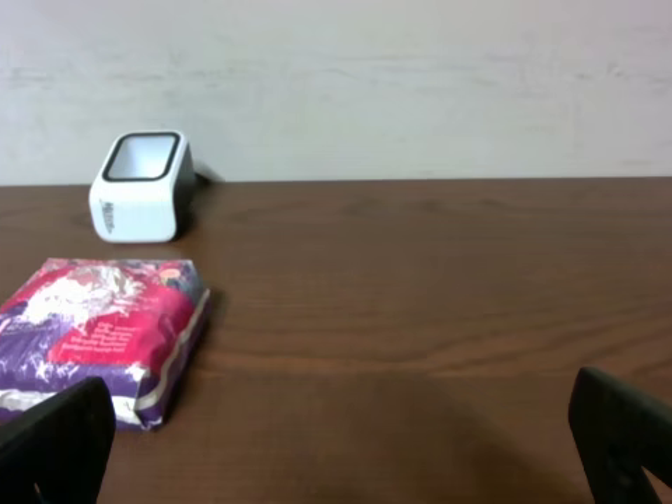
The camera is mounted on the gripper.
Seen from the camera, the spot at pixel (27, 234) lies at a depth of 50 centimeters.
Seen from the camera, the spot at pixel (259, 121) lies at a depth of 57 centimeters.
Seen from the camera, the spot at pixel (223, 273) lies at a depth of 43 centimeters.
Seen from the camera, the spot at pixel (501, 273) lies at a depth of 42 centimeters.
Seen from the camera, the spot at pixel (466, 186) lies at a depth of 58 centimeters.
